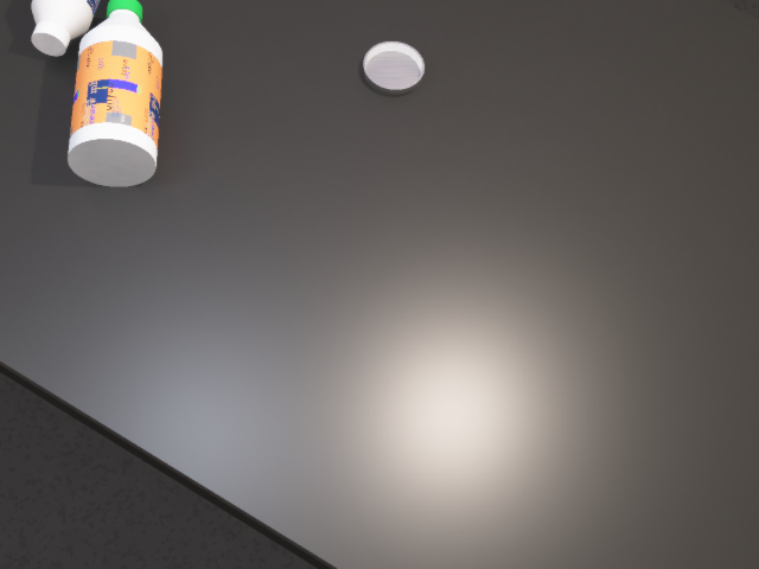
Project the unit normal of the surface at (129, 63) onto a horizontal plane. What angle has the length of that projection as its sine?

23 degrees

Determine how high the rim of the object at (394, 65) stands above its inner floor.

1.0 centimetres

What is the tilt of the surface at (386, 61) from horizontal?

0 degrees

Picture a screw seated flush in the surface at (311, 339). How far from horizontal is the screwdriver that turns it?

90 degrees

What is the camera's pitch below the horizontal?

62 degrees

